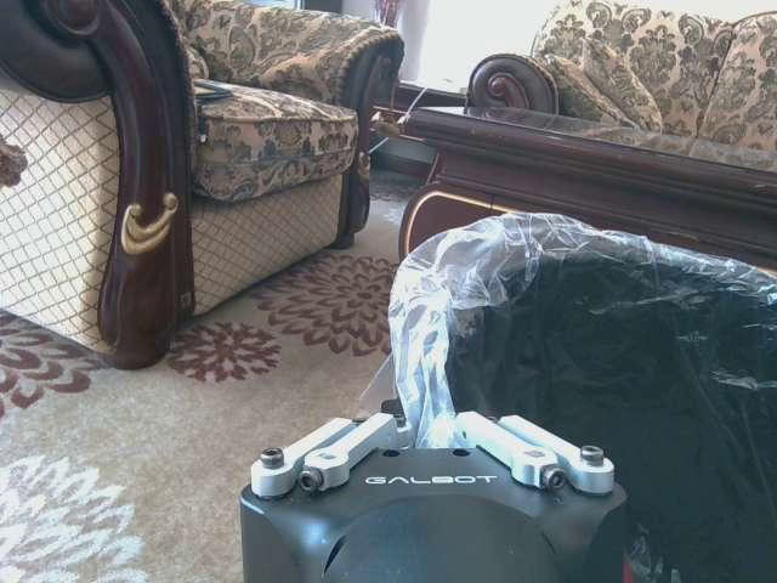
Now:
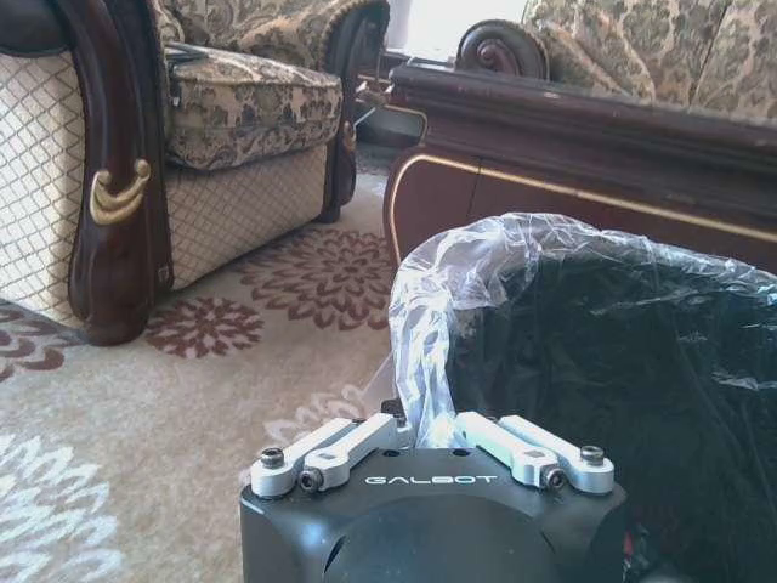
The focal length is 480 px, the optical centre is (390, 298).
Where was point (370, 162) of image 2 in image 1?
[383, 187]
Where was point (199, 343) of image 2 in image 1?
[219, 367]
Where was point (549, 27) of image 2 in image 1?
[557, 60]
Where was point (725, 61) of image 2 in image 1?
[731, 92]
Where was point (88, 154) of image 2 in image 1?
[121, 189]
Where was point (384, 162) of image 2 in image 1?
[396, 188]
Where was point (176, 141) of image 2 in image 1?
[202, 175]
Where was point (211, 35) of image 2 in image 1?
[234, 71]
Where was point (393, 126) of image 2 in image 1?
[406, 153]
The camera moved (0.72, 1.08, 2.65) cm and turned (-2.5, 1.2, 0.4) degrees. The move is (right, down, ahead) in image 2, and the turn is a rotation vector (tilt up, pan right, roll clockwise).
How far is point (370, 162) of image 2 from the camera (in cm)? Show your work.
Match in image 1: (383, 187)
Lens distortion: small
Corrected for the turn = (383, 187) rotated by (2.5, -1.2, -0.4) degrees = (372, 165)
Parallax in y = 165 - 162 = 3 px, too small to triangulate
Depth by eye ~ 230.6 cm
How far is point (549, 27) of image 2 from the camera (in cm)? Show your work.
Match in image 1: (557, 60)
Lens distortion: small
Corrected for the turn = (557, 60) rotated by (2.5, -1.2, -0.4) degrees = (548, 34)
Parallax in y = 34 - 27 = 7 px, too small to triangulate
Depth by eye ~ 161.9 cm
